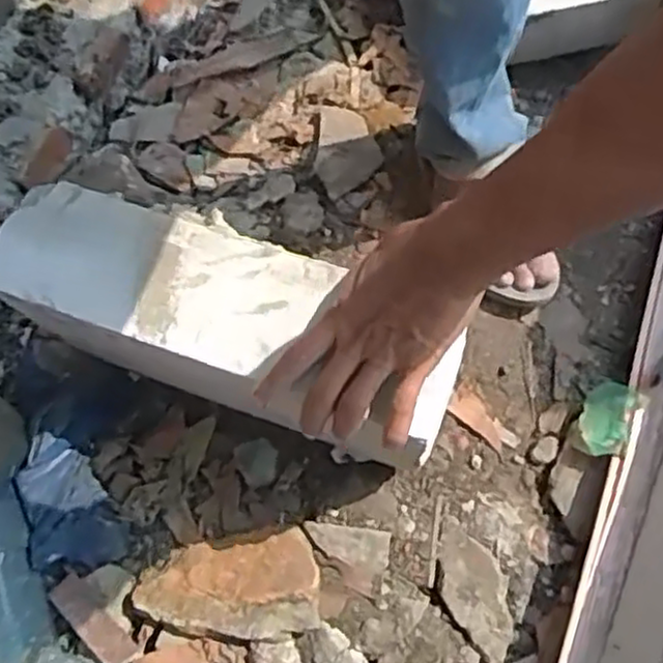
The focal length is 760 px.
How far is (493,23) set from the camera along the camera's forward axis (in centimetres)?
57.8

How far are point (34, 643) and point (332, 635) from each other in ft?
0.802

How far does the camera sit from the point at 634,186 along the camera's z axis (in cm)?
32.7

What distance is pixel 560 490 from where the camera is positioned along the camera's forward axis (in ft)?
2.300

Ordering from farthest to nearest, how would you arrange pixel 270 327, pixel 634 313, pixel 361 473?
pixel 634 313 > pixel 361 473 > pixel 270 327

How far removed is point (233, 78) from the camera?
0.901 metres

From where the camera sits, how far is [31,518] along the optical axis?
0.646 m

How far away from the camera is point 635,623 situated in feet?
2.006

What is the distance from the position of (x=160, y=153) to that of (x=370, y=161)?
23.4cm

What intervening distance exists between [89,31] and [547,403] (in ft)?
2.032

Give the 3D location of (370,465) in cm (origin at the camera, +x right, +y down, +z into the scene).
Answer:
(3.6, 12.5, 70.5)

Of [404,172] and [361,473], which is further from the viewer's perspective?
[404,172]

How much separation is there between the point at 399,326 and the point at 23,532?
0.376m

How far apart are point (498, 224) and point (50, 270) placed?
13.52 inches

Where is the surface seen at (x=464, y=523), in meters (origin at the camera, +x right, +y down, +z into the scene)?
(0.122, 0.177, 0.696)

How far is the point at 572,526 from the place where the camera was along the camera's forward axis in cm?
70.4

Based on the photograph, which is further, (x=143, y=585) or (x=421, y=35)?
(x=143, y=585)

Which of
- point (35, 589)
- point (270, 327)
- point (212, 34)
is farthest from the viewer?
point (212, 34)

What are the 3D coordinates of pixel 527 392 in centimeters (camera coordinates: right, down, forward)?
(19.2, 5.9, 74.6)

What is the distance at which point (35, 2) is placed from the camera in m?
0.847

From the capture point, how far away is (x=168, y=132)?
34.06 inches

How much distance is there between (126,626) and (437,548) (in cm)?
28.6
